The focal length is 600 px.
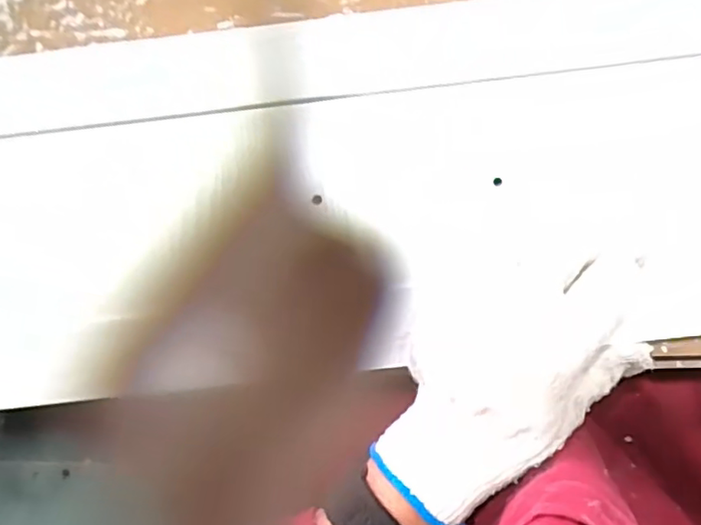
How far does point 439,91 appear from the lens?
319 mm

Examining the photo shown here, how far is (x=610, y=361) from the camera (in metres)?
0.270

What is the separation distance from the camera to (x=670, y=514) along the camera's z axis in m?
0.271

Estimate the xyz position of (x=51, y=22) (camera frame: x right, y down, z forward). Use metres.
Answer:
(-0.152, -0.126, 0.367)

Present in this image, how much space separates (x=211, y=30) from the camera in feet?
1.147

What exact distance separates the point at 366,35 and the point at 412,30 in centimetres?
2.4

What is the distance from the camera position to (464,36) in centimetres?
31.9

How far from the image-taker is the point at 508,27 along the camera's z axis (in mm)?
313

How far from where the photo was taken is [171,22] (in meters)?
0.354

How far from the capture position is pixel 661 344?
0.942ft

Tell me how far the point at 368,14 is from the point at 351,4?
1.0cm

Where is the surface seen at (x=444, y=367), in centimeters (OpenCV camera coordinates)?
(4.5, 4.8, 26.8)

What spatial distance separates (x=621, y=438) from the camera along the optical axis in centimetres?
36.5

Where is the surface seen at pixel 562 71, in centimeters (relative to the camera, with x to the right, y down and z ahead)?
(11.3, -10.0, 30.6)

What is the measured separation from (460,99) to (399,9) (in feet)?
0.190
